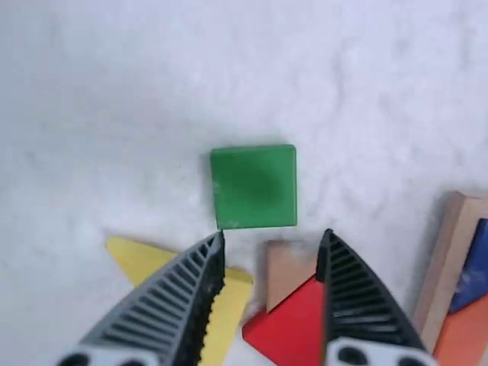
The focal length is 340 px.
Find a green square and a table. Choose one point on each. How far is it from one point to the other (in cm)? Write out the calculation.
Green square: pixel (253, 187), depth: about 14.8 cm
Table: pixel (115, 77), depth: about 14.1 cm
Gap in the image plane: about 7.2 cm
Depth gap = 14.8 - 14.1 = 0.7 cm
Distance = sqrt(gap in the image plane^2 + depth gap^2) = sqrt(7.2^2 + 0.7^2) = 7.2 cm
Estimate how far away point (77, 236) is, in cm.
16.2
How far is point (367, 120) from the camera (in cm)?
14.9
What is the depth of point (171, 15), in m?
0.135
